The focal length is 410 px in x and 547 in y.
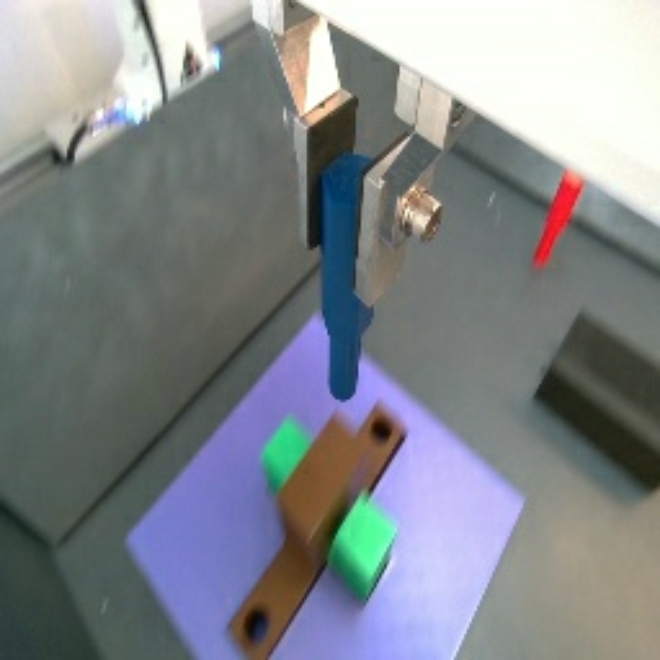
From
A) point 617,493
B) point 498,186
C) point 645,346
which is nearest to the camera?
point 617,493

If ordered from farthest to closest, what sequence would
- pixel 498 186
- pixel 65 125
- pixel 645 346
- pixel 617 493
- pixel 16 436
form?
pixel 65 125
pixel 498 186
pixel 645 346
pixel 617 493
pixel 16 436

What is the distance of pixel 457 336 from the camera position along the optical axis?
1.545 feet

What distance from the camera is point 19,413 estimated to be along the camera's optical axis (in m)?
0.35

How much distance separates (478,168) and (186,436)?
0.50m

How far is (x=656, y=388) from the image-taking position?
0.41 m

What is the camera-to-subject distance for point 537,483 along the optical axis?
1.274 ft

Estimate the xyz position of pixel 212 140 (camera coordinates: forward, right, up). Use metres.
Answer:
(0.444, -0.121, 0.159)

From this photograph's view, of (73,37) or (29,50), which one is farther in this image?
(73,37)

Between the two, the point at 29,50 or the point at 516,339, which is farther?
the point at 29,50

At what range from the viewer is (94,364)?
38.3 cm

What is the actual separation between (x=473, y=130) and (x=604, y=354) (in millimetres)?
320

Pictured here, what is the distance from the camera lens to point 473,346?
464 mm

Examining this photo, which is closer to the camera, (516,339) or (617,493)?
(617,493)

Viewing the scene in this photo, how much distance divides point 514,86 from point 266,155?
0.45 metres

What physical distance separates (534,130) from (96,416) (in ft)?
1.36

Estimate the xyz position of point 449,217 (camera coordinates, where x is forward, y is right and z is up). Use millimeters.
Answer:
(565, 179, 121)

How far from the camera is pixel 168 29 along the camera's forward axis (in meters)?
0.52

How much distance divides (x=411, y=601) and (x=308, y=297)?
0.29m

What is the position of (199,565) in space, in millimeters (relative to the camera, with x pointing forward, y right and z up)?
(311, -95, -136)

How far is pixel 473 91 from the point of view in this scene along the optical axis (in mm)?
70

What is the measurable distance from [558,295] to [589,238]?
10.0cm

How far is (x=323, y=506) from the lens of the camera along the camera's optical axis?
25.0 centimetres
